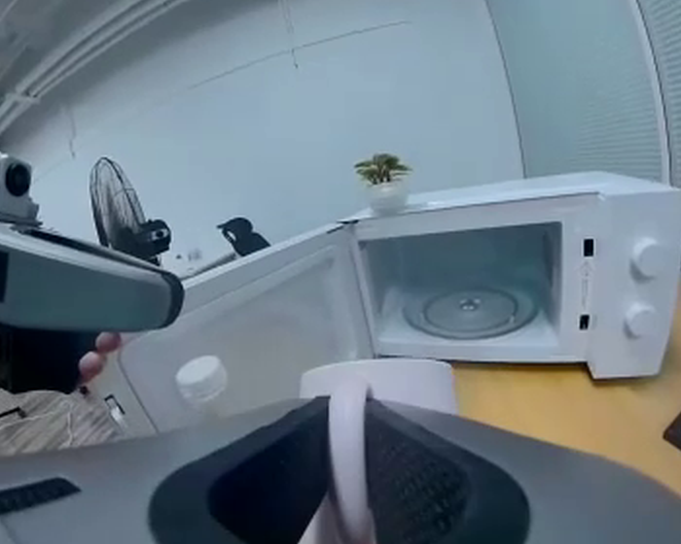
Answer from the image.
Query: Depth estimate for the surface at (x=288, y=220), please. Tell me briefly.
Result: 212cm from the camera.
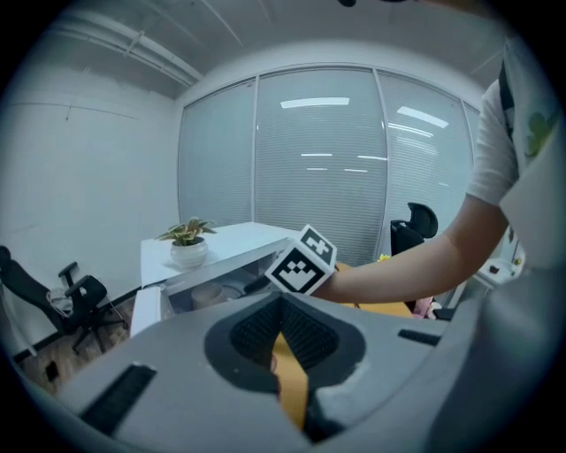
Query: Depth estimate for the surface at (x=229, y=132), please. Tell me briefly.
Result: 109cm from the camera.
